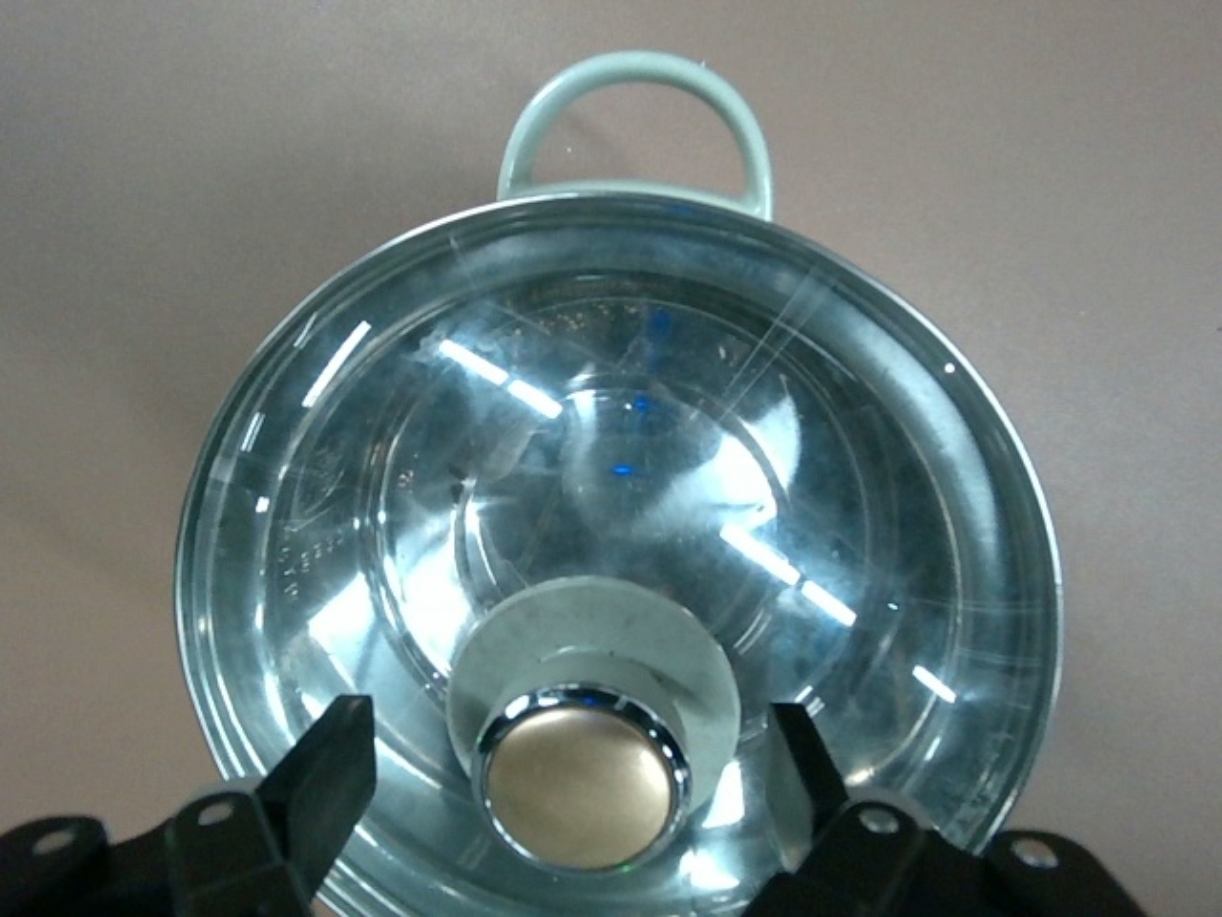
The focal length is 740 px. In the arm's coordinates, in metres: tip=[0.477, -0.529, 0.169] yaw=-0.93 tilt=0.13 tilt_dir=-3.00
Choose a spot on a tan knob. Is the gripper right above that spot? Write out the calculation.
Tan knob: at (579, 780)
Where the gripper would land: (570, 746)
Offset right in the picture ≈ 0.004 m
Offset up in the picture ≈ 0.002 m
Picture right, in the arm's axes = (cos(yaw), sin(yaw)) = (cos(-0.93), sin(-0.93)) = (0.598, -0.802)
Picture up, in the arm's axes = (-sin(yaw), cos(yaw)) = (0.802, 0.598)
Move = offset right × picture right + offset up × picture up = 0.004 × (0.598, -0.802) + 0.002 × (0.802, 0.598) = (0.004, -0.002) m
Goal = tip + move = (0.477, -0.529) + (0.004, -0.002) = (0.481, -0.531) m
Distance to move = √(0.004² + (-0.002)²) = 0.004 m
Lined up (within 0.02 m)? 0.004 < 0.02, so yes
